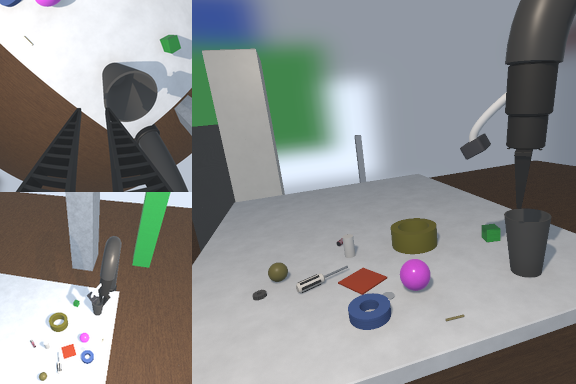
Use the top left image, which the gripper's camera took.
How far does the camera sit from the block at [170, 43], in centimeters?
Estimated at 18.8 centimeters.

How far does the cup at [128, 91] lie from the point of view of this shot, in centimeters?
22.0 centimeters or so.

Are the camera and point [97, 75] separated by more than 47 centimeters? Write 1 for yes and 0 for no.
0

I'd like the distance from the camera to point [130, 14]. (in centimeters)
It's about 18.8 centimeters away.

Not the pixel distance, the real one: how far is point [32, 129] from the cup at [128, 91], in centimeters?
163.1 centimeters

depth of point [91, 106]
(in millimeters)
Close to 282 millimeters.

